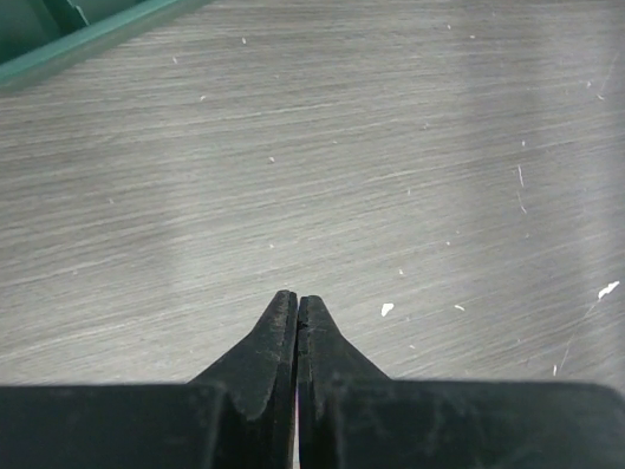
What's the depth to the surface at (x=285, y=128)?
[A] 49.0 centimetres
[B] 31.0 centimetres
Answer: B
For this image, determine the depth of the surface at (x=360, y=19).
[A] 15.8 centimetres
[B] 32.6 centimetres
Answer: B
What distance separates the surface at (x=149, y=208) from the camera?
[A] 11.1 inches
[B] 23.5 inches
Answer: A
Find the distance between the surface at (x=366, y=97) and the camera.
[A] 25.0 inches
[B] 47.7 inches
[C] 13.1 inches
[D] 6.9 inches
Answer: C
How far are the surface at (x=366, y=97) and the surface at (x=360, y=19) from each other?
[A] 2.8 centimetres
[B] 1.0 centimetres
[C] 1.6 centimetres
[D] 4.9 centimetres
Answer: D
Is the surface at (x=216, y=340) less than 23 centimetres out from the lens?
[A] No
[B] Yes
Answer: A
